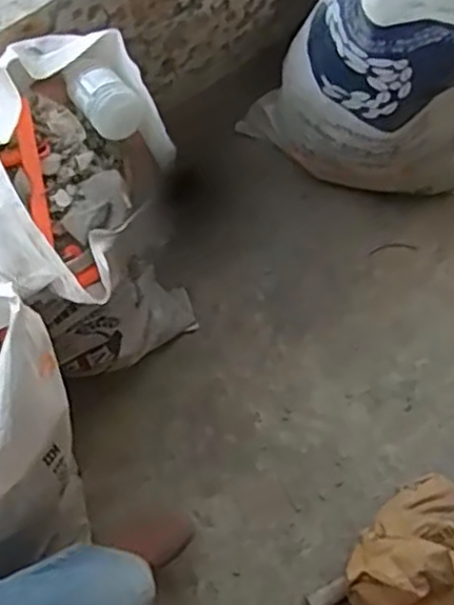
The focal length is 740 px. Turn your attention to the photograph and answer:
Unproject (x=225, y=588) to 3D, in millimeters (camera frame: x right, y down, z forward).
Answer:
(-2, 487, 1262)

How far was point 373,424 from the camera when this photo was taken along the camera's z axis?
4.455 feet

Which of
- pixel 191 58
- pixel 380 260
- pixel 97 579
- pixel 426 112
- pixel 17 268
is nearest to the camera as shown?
pixel 97 579

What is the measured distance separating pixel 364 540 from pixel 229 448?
11.00 inches

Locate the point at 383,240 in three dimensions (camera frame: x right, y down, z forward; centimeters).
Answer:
(30.2, -11.9, 143.8)

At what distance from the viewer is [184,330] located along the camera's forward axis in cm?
136.6

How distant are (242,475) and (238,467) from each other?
0.015 metres

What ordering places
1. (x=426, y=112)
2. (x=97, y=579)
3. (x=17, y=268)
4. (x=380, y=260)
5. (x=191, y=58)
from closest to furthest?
1. (x=97, y=579)
2. (x=17, y=268)
3. (x=426, y=112)
4. (x=191, y=58)
5. (x=380, y=260)

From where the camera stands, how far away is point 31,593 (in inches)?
26.47

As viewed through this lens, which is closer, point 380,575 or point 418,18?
point 418,18

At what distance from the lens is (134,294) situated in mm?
1223

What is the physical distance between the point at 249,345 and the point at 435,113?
515 mm

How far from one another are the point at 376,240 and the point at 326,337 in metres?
0.216

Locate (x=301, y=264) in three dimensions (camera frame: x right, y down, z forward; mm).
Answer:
(142, -72, 1416)

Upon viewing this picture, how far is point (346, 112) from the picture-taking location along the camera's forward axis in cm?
111.4

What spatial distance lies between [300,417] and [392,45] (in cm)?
68.0

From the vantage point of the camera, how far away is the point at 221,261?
139.8cm

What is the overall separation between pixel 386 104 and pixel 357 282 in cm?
43.1

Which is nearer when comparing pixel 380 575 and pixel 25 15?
pixel 25 15

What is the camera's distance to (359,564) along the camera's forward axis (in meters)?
1.212

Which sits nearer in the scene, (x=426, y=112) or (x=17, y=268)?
(x=17, y=268)

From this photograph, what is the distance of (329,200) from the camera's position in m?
1.440

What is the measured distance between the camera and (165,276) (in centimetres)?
138.5
